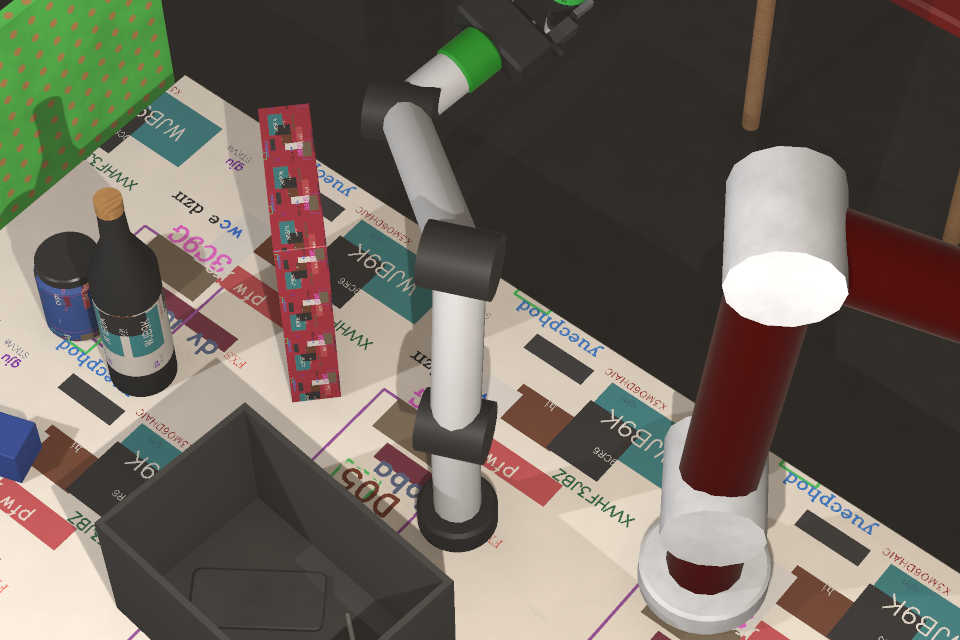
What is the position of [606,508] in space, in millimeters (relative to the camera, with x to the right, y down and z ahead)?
(135, 202, 2508)

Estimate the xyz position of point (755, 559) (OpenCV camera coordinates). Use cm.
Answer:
(28.6, 24.8, 242.9)

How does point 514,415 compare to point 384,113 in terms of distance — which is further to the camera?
point 514,415

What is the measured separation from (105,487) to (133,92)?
57.8 centimetres

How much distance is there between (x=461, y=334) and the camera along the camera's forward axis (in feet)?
7.294

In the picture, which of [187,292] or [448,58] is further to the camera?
[187,292]

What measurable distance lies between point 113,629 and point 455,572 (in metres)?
0.360

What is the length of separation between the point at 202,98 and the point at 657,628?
900mm

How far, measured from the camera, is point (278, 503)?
2480mm

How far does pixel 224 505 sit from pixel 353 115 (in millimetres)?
1434

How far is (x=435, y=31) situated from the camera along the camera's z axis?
12.830ft

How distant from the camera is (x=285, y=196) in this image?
2415 mm

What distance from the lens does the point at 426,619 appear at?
89.26 inches

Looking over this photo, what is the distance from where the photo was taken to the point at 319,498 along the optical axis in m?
2.377

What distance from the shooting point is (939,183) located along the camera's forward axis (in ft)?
12.169

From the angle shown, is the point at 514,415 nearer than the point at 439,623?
No

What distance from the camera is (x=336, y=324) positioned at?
2655 mm
